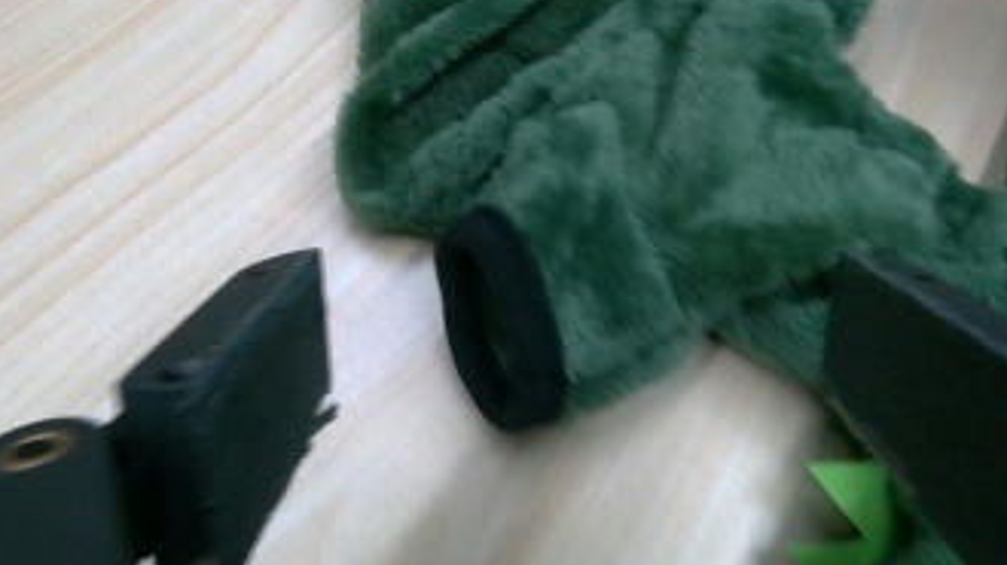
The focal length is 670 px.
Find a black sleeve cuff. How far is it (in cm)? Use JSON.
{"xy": [498, 322], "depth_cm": 14.9}
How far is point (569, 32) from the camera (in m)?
0.188
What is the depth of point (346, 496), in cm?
14.9
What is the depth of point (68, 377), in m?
0.155
